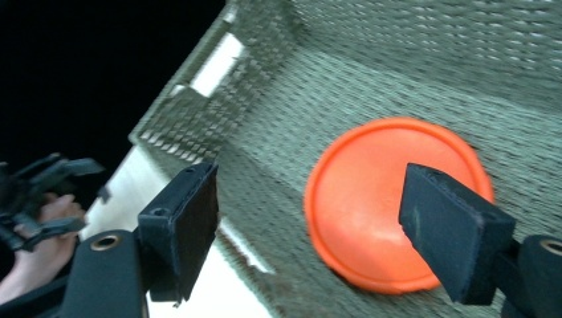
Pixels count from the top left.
The disc at x=390, y=199 has a depth from the camera of 24 centimeters.
Between the spot at x=329, y=300 and the spot at x=88, y=66, the lens is nearest to the spot at x=329, y=300.
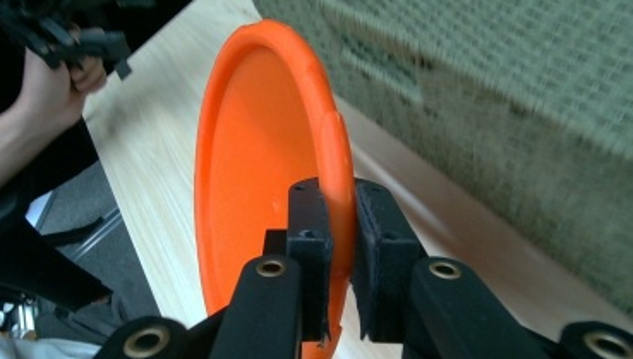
The orange plate at x=256, y=165 has a depth from the camera of 18 centimeters.
Between the spot at x=184, y=316 and the spot at x=234, y=18, the lens is nearest to the spot at x=184, y=316.
